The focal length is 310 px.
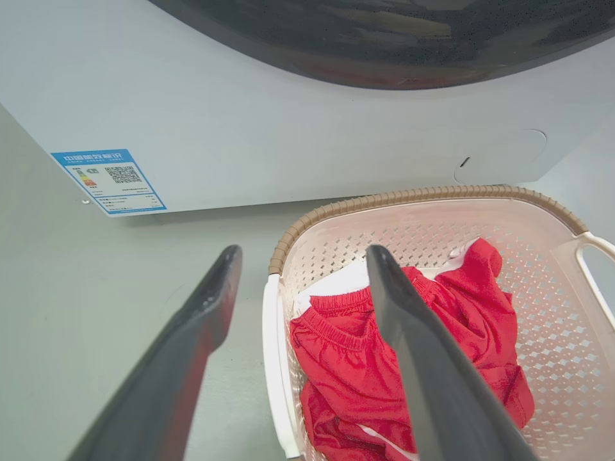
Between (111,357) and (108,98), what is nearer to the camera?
(108,98)

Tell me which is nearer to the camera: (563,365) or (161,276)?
(563,365)

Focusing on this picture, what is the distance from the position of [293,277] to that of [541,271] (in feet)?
0.84

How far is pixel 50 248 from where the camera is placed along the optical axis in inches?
15.54

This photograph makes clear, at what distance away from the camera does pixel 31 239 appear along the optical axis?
0.40m

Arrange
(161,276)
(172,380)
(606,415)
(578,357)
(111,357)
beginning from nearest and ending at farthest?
(172,380) < (606,415) < (578,357) < (111,357) < (161,276)

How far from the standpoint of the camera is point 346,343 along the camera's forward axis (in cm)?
29.4

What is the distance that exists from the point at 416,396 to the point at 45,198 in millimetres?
546

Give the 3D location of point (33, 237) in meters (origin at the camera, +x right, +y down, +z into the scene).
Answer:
(-0.366, 0.009, 0.400)

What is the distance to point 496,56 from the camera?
224 millimetres

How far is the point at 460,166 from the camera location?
1.288ft

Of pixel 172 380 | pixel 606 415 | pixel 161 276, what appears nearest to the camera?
pixel 172 380

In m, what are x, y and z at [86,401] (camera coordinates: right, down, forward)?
(-0.233, 0.181, 0.309)

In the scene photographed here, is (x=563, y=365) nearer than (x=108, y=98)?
No

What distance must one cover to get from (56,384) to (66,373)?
1.4 cm

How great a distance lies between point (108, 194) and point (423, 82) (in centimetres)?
35.3

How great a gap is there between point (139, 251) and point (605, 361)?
1.679ft

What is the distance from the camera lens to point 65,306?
360mm

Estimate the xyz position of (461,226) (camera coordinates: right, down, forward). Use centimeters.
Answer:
(15.9, -0.3, 32.1)

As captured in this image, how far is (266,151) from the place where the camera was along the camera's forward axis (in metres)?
0.33

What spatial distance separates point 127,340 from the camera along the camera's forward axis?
34.5 centimetres

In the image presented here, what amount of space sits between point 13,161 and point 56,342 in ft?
1.03

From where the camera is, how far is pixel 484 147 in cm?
36.5
